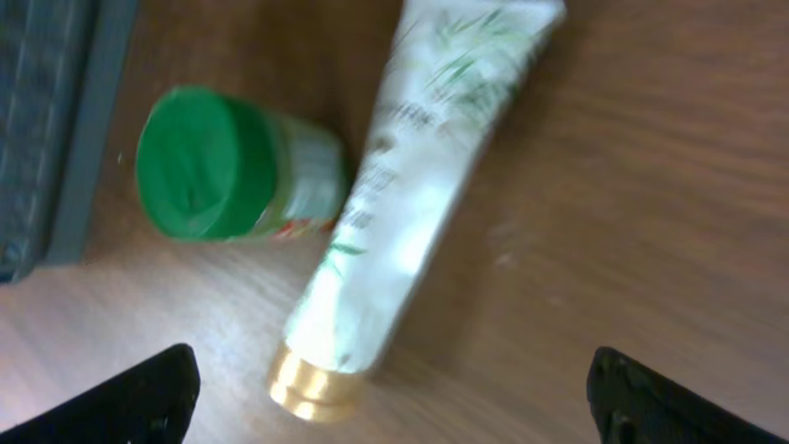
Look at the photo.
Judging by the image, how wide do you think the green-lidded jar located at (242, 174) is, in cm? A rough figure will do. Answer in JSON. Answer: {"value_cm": 6}
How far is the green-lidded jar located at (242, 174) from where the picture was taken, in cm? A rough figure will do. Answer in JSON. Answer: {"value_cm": 16}
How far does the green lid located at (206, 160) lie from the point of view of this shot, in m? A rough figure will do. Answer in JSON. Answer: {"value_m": 0.17}
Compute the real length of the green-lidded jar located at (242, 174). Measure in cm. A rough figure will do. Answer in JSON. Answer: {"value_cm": 10}
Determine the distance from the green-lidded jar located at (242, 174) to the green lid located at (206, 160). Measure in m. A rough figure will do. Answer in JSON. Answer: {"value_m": 0.02}
